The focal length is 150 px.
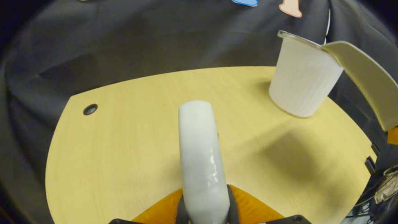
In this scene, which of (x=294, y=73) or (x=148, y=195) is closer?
(x=148, y=195)

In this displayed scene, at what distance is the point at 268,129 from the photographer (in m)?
0.28

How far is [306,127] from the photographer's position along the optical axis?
0.28 metres

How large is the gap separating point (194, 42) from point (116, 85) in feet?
0.90

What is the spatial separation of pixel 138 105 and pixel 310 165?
0.40m

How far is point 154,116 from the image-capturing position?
0.979ft

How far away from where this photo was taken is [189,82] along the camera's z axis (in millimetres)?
402

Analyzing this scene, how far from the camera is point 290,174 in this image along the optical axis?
0.638 feet

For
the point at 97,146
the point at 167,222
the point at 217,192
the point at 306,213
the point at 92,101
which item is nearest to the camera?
the point at 167,222

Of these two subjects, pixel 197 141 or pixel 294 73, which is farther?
pixel 294 73

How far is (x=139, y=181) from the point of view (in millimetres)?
189

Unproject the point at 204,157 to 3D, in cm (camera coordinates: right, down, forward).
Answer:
(0.4, 4.1, 11.0)

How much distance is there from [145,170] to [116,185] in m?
0.06

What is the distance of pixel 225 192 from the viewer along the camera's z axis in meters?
0.10

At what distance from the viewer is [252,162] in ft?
0.71

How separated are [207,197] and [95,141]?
266 mm

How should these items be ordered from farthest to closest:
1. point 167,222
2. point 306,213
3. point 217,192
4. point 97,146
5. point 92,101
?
point 92,101
point 97,146
point 306,213
point 217,192
point 167,222

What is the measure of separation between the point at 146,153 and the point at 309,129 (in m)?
0.37

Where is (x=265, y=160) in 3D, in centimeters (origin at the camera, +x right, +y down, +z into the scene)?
(11.6, 9.5, 22.0)

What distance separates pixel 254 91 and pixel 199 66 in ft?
0.65

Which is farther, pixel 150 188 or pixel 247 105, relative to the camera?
pixel 247 105

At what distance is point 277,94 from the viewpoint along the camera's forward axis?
1.066 ft

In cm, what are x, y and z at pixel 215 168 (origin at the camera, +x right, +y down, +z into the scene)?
(1.3, 5.1, 10.7)
